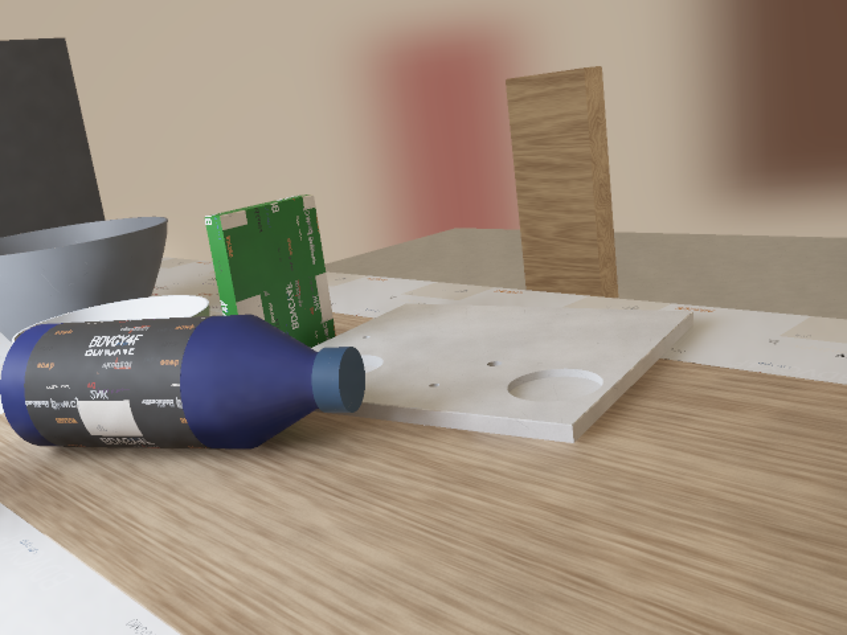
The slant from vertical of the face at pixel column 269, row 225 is 0 deg.
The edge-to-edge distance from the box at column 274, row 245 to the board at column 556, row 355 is 0.015 m.
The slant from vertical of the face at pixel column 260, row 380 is 18 deg.
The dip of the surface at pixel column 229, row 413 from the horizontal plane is 82 deg.
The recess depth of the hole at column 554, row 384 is 0.004 m.
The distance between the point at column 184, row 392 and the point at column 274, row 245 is 0.174 m.
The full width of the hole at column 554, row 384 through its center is 0.046 m.
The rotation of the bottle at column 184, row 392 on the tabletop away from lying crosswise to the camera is 18 deg.
